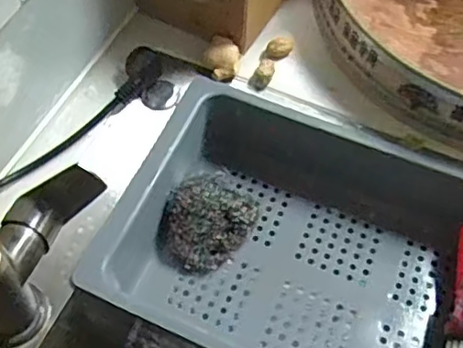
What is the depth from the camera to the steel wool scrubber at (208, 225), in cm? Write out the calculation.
Edge pixels: (225, 183), (177, 268)
Physical size across the line of sight ≈ 9.4 cm
Size in pixels = √((225 − 177)² + (268 − 183)²) = 98 px
Focal length ≈ 610 px
Depth = focal length × physical size ÷ size in pixels = 610 × 9.4 ÷ 98 = 58.5 cm
